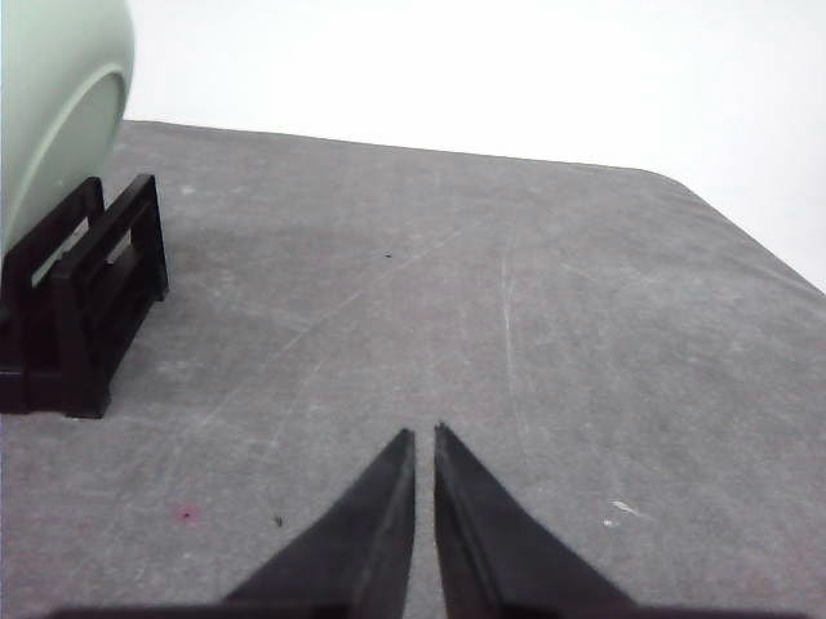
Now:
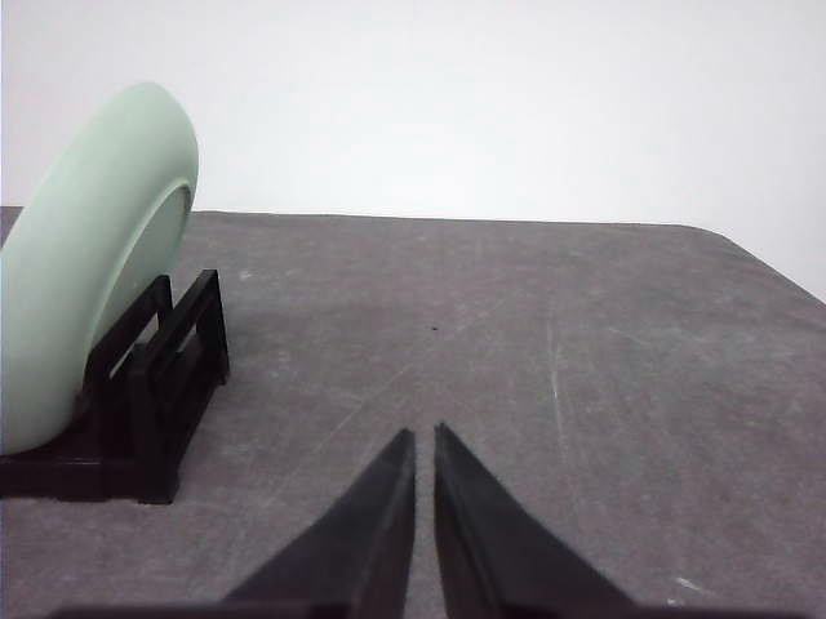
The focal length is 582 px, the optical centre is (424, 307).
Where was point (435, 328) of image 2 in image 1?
[389, 255]
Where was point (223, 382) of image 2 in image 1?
[161, 298]
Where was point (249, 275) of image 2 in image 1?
[192, 190]
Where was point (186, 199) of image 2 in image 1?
[120, 90]
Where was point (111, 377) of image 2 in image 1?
[34, 284]
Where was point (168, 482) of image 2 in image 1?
[98, 397]
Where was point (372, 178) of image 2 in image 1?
[328, 97]
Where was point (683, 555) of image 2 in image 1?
[621, 479]
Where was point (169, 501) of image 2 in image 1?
[99, 415]
